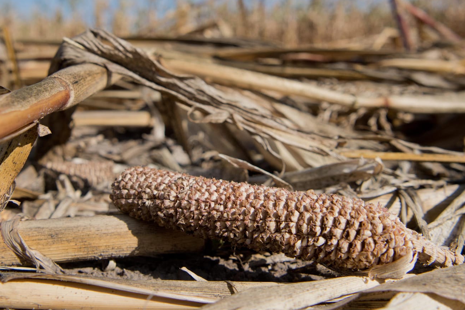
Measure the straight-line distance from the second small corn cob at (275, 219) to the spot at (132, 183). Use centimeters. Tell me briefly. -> About 7.5 centimeters.
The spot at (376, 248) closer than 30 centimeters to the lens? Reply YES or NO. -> YES
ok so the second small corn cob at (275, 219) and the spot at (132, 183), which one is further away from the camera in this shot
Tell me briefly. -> I think the spot at (132, 183).
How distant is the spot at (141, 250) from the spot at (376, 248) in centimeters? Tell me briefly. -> I get 11.6 centimeters.
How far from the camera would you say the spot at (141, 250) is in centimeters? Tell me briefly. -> The spot at (141, 250) sits about 23.7 centimeters away.
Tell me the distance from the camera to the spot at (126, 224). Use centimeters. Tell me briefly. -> Around 23.8 centimeters.
